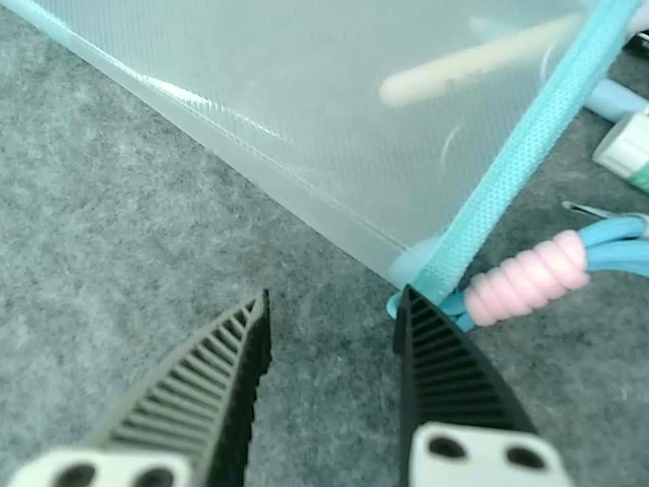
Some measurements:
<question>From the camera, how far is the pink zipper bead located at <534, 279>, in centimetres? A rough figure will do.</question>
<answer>The depth is 13 centimetres.</answer>
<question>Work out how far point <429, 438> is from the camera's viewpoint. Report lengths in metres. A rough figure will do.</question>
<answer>It's 0.08 metres away.</answer>
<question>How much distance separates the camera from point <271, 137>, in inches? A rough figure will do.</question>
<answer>Estimated at 7 inches.</answer>
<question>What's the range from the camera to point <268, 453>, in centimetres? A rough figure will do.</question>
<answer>The depth is 14 centimetres.</answer>
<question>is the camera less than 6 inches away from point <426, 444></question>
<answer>yes</answer>
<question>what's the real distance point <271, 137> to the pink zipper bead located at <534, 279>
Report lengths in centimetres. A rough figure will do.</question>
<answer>About 10 centimetres, straight-line.</answer>
